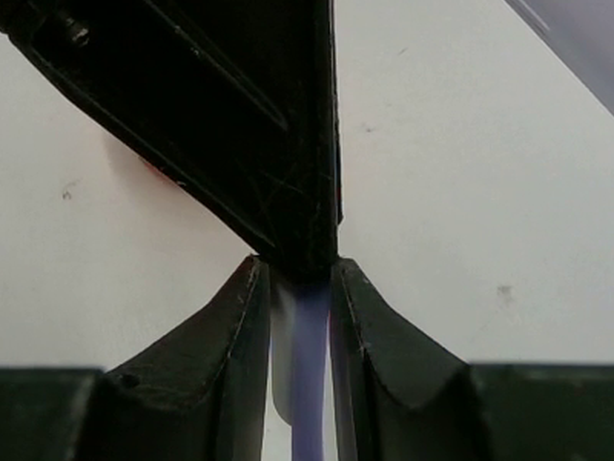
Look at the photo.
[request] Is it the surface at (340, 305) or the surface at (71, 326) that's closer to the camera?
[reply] surface at (340, 305)
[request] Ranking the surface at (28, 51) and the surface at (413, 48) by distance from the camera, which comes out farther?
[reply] surface at (413, 48)
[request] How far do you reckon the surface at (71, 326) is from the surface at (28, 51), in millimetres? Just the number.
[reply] 329
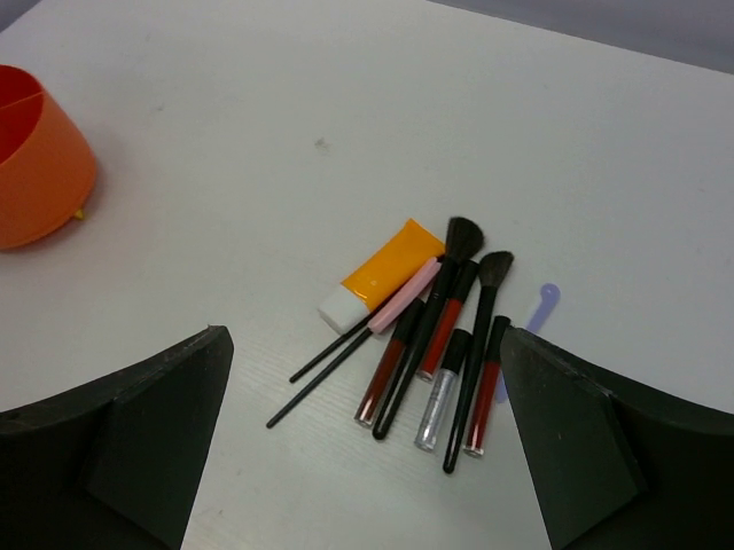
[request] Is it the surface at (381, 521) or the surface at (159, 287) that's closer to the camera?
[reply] surface at (381, 521)
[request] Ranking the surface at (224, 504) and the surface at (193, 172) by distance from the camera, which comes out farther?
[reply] surface at (193, 172)
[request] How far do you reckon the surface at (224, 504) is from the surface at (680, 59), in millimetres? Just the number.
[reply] 640
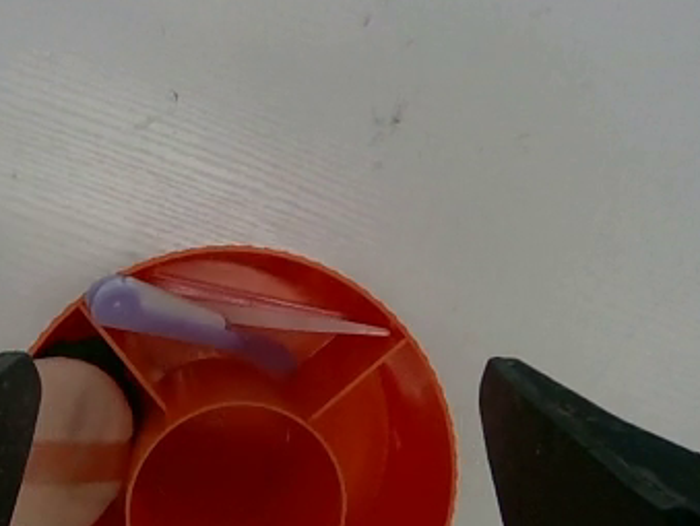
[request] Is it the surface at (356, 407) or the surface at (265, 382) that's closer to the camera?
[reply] surface at (265, 382)
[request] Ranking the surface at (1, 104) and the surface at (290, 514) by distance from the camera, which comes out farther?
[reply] surface at (1, 104)
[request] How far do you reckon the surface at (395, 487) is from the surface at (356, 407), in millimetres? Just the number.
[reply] 33
